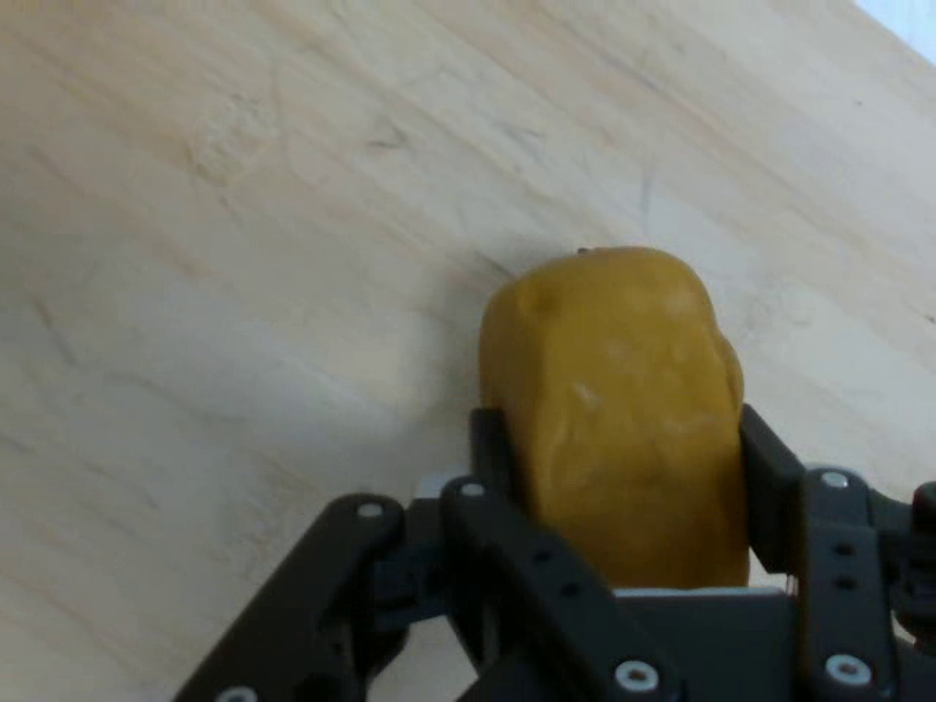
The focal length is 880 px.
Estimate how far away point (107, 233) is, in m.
0.20
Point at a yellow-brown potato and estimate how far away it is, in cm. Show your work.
Location: (612, 372)
Edge pixels: (508, 422), (739, 414)
Apparent span = sqrt((739 - 508)**2 + (422 - 414)**2) = 231 px
True span ~ 4.5 cm
Depth = focal length * true span / apparent span = 880 * 4.5 / 231 = 17.1 cm
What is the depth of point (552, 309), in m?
0.18
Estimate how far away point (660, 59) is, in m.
0.26
